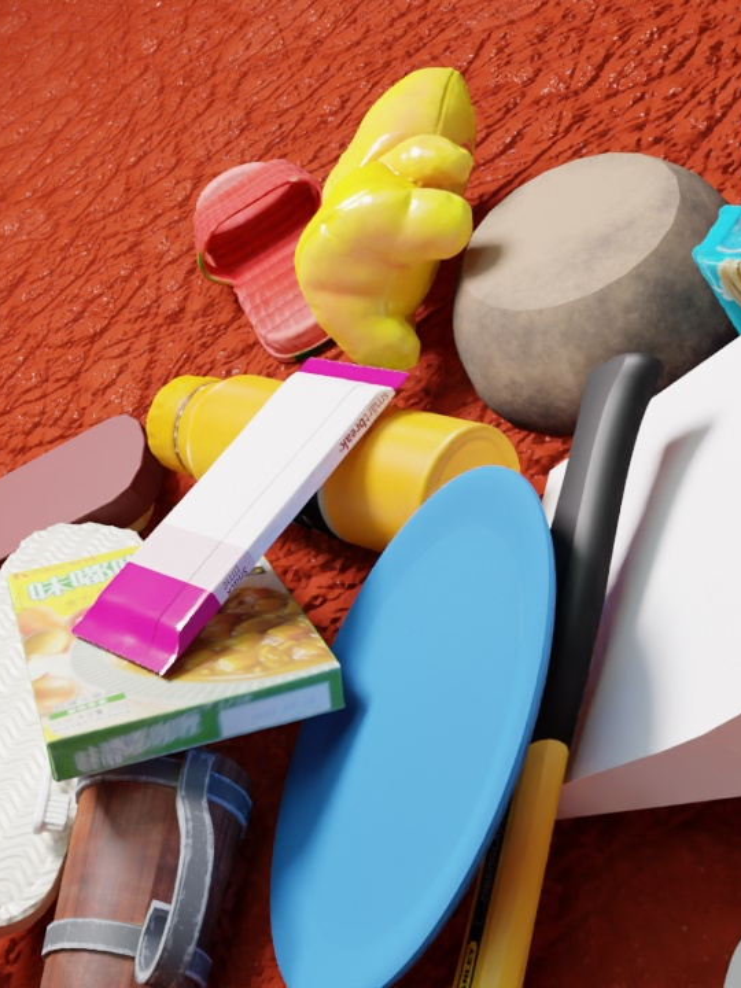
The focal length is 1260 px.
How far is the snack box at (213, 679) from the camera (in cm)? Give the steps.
Edge pixels: (34, 703), (320, 634)
Physical size parallel to the image plane ≈ 14.2 cm
Size in pixels = √((320 − 34)² + (703 − 634)²) = 294 px
Distance from the camera = focal length × physical size ÷ size in pixels = 1260 × 14.2 ÷ 294 = 60.9 cm
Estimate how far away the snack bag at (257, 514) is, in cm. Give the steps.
Edge pixels: (357, 365), (116, 654)
Physical size parallel to the image plane ≈ 18.2 cm
Size in pixels = √((357 − 116)² + (654 − 365)²) = 376 px
Distance from the camera = focal length × physical size ÷ size in pixels = 1260 × 18.2 ÷ 376 = 61.0 cm
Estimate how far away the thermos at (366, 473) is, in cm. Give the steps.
Edge pixels: (156, 393), (514, 469)
Physical size parallel to the image plane ≈ 20.2 cm
Size in pixels = √((514 − 156)² + (469 − 393)²) = 366 px
Distance from the camera = focal length × physical size ÷ size in pixels = 1260 × 20.2 ÷ 366 = 69.5 cm
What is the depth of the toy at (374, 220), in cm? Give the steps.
Edge pixels: (460, 74), (341, 350)
Physical size parallel to the image plane ≈ 17.7 cm
Size in pixels = √((460 − 341)² + (350 − 74)²) = 301 px
Distance from the camera = focal length × physical size ÷ size in pixels = 1260 × 17.7 ÷ 301 = 74.1 cm
